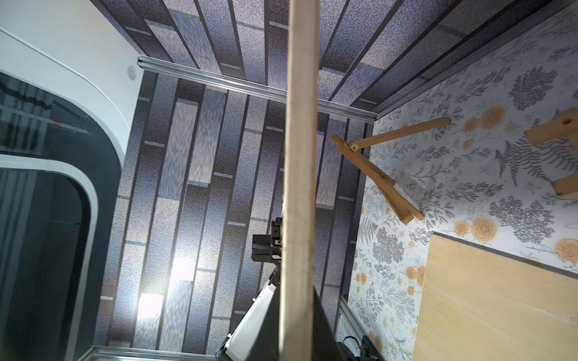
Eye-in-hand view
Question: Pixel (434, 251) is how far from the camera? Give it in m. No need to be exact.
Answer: 0.44

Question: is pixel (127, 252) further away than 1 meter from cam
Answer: no

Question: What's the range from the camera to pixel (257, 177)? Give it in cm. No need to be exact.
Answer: 81

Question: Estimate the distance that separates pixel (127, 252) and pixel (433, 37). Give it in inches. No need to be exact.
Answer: 43

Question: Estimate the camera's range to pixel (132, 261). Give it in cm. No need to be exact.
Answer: 74

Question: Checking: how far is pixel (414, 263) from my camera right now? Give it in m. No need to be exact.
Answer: 0.50

